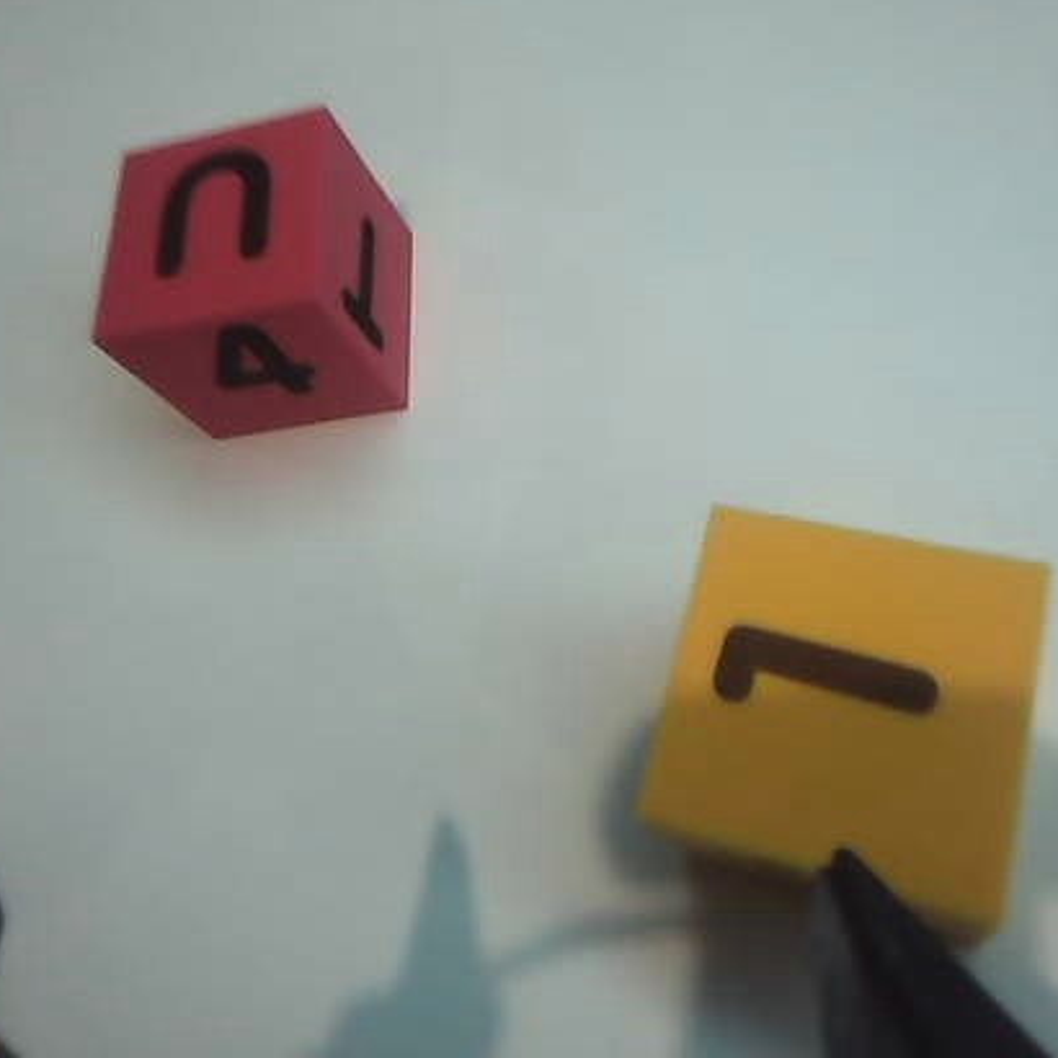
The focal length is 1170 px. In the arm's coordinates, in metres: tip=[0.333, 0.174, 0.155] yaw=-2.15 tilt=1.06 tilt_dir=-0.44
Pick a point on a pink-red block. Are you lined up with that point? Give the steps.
Pink-red block: at (256, 264)
Spot straight below the gripper: (657, 990)
Gap right in the picture ≈ -0.069 m
Gap up in the picture ≈ 0.132 m
Picture right, in the arm's axes = (cos(yaw), sin(yaw)) = (cos(-2.15), sin(-2.15)) = (-0.547, -0.837)
Picture up, in the arm's axes = (-sin(yaw), cos(yaw)) = (0.837, -0.547)
Move = gap right · picture right + gap up · picture up = -0.069 · (-0.547, -0.837) + 0.132 · (0.837, -0.547) = (0.148, -0.014) m
Target = tip + move = (0.333, 0.174) + (0.148, -0.014) = (0.481, 0.160) m
Distance to move = √(0.148² + (-0.014)²) = 0.149 m
Lined up (within 0.02 m)? 0.149 ≥ 0.02, so no
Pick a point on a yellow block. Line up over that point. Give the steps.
Yellow block: at (858, 721)
Spot straight below the gripper: (657, 990)
Gap right in the picture ≈ 0.039 m
Gap up in the picture ≈ 0.032 m
Picture right, in the arm's axes = (cos(yaw), sin(yaw)) = (cos(-2.15), sin(-2.15)) = (-0.547, -0.837)
Picture up, in the arm's axes = (-sin(yaw), cos(yaw)) = (0.837, -0.547)
Move = gap right · picture right + gap up · picture up = 0.039 · (-0.547, -0.837) + 0.032 · (0.837, -0.547) = (0.005, -0.050) m
Target = tip + move = (0.333, 0.174) + (0.005, -0.050) = (0.338, 0.124) m
Distance to move = √(0.005² + (-0.050)²) = 0.050 m
Lined up before moving (within 0.02 m)? 0.050 ≥ 0.02, so no
